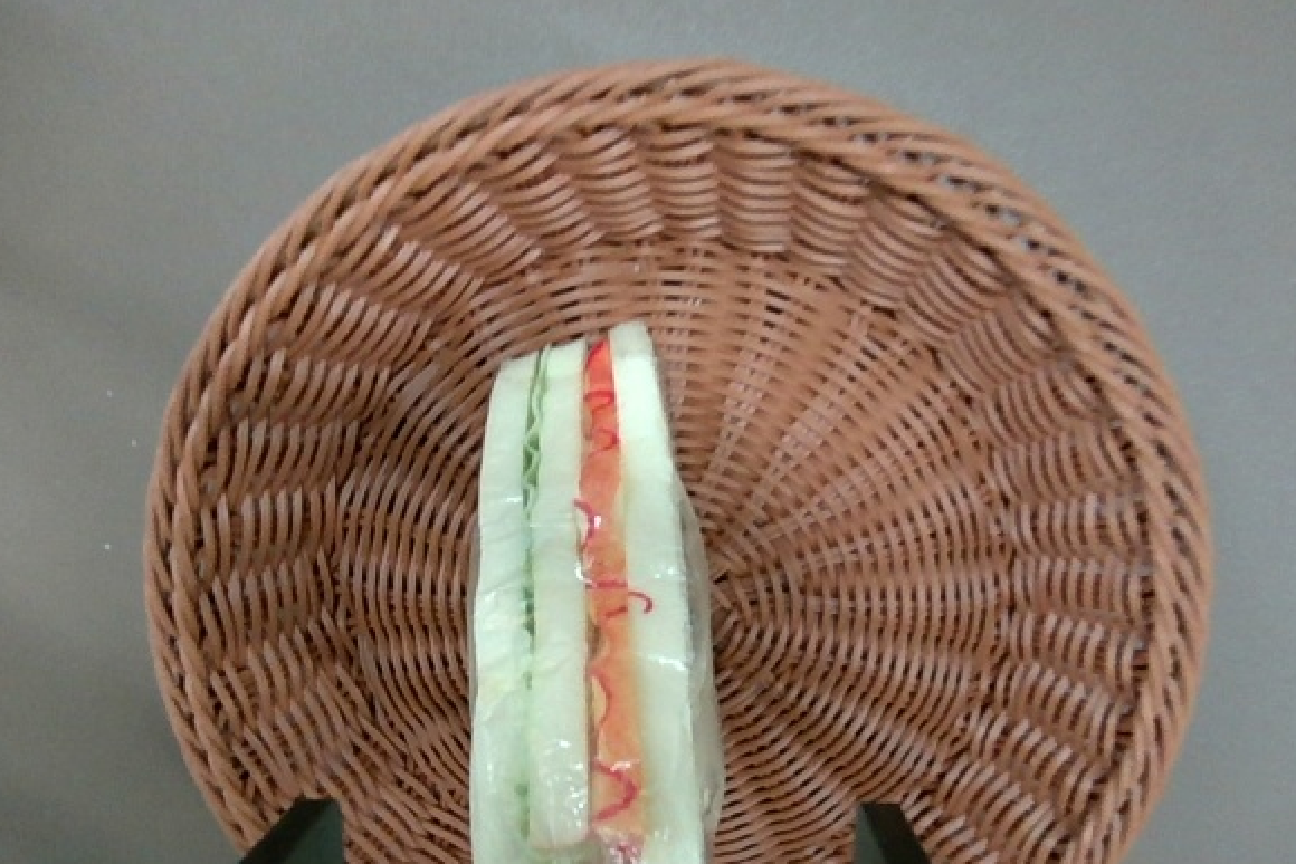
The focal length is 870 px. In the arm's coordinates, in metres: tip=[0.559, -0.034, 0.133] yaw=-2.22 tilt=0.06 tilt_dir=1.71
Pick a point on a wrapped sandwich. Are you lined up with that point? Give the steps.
Wrapped sandwich: at (588, 641)
Where the gripper would land: (612, 784)
Offset right in the image: about -0.007 m
Offset up in the image: about 0.022 m
Image right, in the arm's axes = (cos(yaw), sin(yaw)) = (cos(-2.22), sin(-2.22)) = (-0.605, -0.797)
Image up, in the arm's axes = (-sin(yaw), cos(yaw)) = (0.797, -0.605)
Move = offset right * image right + offset up * image up = -0.007 * (-0.605, -0.797) + 0.022 * (0.797, -0.605) = (0.022, -0.008) m
Target = tip + move = (0.559, -0.034) + (0.022, -0.008) = (0.581, -0.042) m
Distance to move = sqrt(0.022^2 + (-0.008)^2) = 0.023 m
Lined up (within 0.02 m)? 0.023 >= 0.02, so no
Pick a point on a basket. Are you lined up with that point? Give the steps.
Basket: at (957, 436)
Where the gripper would land: (612, 784)
Offset right in the image: about 0.096 m
Offset up in the image: about 0.060 m
Image right, in the arm's axes = (cos(yaw), sin(yaw)) = (cos(-2.22), sin(-2.22)) = (-0.605, -0.797)
Image up, in the arm's axes = (-sin(yaw), cos(yaw)) = (0.797, -0.605)
Move = offset right * image right + offset up * image up = 0.096 * (-0.605, -0.797) + 0.060 * (0.797, -0.605) = (-0.010, -0.113) m
Target = tip + move = (0.559, -0.034) + (-0.010, -0.113) = (0.549, -0.147) m
Distance to move = sqrt((-0.010)^2 + (-0.113)^2) = 0.113 m
Lined up (within 0.02 m)? 0.113 >= 0.02, so no
